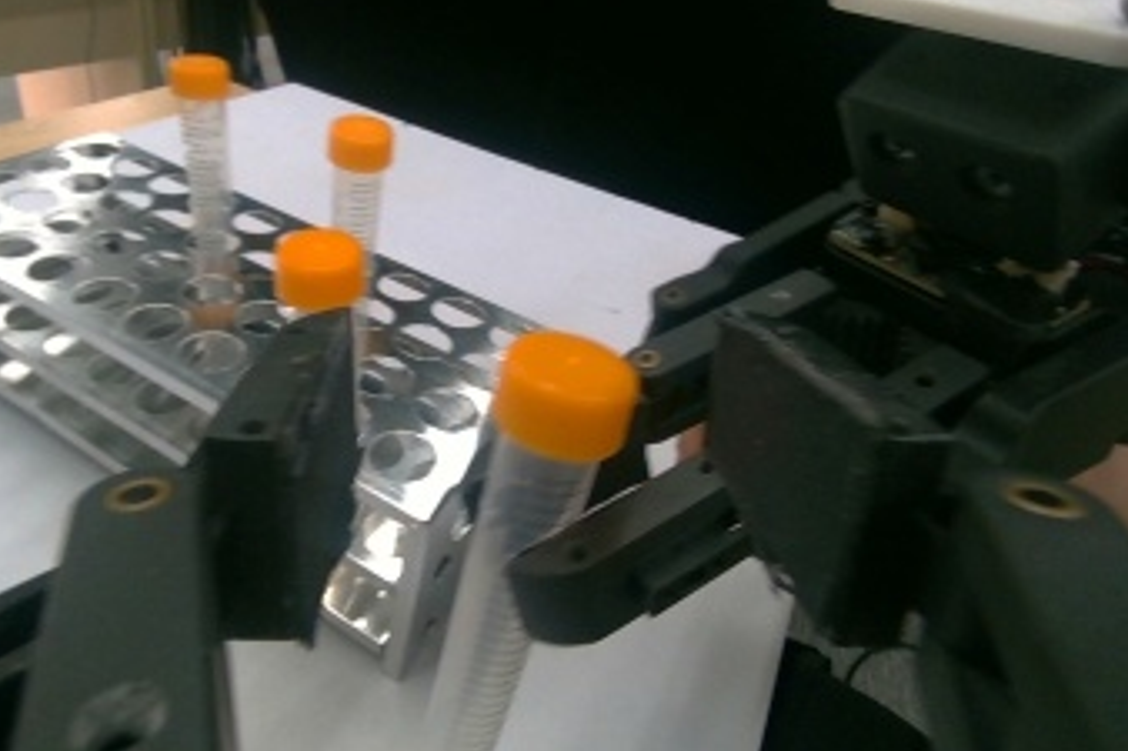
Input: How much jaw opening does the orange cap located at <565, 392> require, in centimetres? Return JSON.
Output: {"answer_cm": 2.0}
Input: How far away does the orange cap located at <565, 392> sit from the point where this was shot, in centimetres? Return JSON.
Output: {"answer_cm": 10.3}
